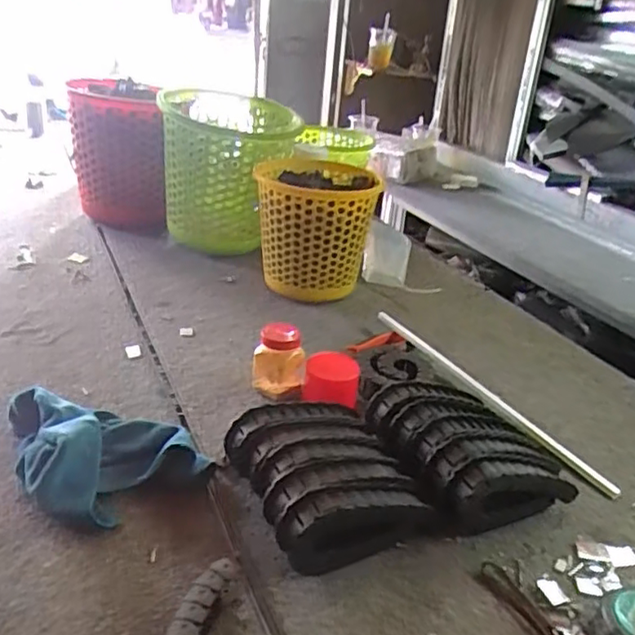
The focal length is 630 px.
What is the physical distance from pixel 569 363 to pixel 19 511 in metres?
0.712

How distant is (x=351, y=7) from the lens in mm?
1926

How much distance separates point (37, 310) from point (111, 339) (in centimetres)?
14.5

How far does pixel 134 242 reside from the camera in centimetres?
120.7

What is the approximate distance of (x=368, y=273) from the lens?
1081 mm

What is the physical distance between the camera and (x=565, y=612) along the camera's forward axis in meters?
0.516

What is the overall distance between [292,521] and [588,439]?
0.412 m

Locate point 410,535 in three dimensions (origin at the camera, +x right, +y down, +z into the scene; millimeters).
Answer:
(82, 194, 559)

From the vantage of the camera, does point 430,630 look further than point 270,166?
No

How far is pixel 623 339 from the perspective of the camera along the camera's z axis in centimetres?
176.1

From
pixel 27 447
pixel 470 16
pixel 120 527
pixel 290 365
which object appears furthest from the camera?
pixel 470 16

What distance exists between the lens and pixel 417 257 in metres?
1.174

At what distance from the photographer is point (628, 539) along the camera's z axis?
59.9cm

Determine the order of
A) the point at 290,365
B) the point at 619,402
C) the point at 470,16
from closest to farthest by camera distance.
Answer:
1. the point at 290,365
2. the point at 619,402
3. the point at 470,16

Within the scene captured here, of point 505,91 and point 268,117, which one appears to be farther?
point 505,91

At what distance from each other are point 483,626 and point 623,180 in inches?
63.22

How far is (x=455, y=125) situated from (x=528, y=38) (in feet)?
1.244

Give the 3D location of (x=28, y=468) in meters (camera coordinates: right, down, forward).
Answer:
(-0.267, 0.140, 0.582)

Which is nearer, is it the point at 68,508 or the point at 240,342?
the point at 68,508

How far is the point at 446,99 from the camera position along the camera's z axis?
6.820ft

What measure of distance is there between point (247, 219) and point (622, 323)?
2.797 feet

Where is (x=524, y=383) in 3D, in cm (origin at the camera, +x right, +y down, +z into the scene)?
(27.9, 8.8, 84.8)

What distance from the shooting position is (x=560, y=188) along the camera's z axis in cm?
189.5
